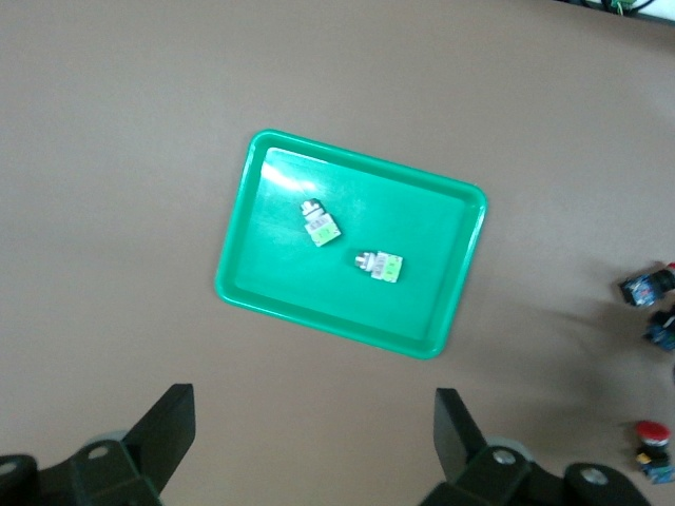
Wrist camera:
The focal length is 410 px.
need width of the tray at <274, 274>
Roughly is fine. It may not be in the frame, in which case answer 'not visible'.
338 millimetres.
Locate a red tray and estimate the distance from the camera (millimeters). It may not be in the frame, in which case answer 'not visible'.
not visible
